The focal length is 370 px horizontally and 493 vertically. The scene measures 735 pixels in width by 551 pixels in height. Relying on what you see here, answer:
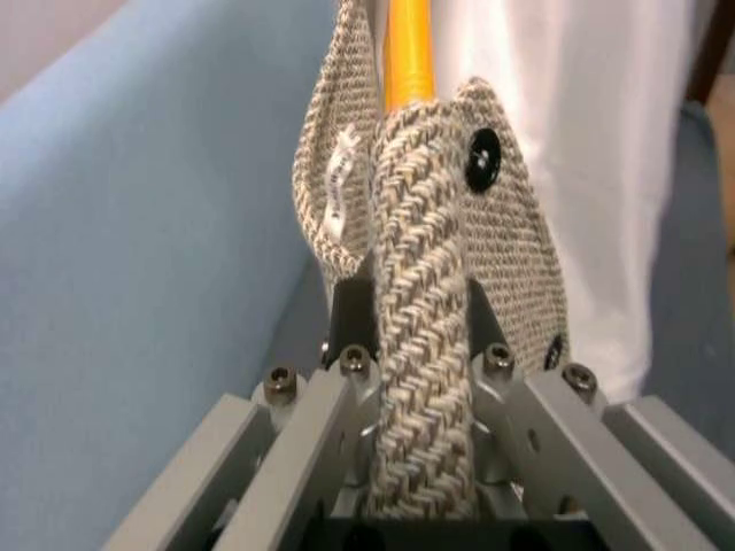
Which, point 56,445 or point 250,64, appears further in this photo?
point 250,64

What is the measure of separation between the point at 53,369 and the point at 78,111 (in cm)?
20.4

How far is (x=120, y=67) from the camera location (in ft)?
1.414

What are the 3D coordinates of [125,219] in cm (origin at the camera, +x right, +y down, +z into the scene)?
(-27.2, -5.0, 42.2)

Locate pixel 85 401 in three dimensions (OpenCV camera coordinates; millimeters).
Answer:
(-303, 101, 402)

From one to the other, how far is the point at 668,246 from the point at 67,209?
72.1cm

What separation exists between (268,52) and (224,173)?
0.166 meters

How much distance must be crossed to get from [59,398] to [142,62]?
29.9cm

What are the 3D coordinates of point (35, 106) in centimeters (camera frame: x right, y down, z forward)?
(-34.0, -13.3, 38.2)

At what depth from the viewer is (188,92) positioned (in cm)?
47.5

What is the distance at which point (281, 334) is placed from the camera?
2.045 feet

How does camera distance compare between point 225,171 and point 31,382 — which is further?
point 225,171

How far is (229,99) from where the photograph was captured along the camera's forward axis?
0.524 metres

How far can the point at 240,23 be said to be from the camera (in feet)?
1.740

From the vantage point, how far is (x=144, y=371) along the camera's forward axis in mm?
453

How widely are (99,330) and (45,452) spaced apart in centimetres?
10.1

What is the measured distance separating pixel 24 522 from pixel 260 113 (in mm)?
459

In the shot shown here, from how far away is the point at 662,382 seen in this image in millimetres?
412

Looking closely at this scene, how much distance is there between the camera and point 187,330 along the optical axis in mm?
498

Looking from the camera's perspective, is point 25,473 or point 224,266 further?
point 224,266

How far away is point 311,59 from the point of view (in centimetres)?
65.7
